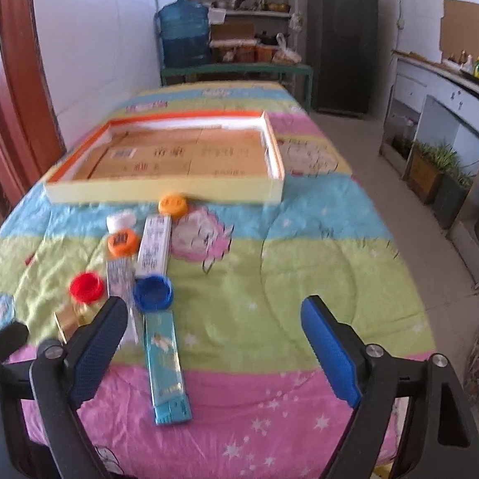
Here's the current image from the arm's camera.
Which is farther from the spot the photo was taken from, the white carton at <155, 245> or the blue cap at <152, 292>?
The white carton
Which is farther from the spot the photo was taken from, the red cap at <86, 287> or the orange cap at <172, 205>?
The orange cap
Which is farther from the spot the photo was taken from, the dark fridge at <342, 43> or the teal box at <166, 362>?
The dark fridge
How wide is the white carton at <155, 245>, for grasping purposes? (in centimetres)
2.7 centimetres
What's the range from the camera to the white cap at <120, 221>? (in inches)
9.5 inches
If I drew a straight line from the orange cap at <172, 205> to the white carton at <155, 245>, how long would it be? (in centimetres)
5.6 centimetres
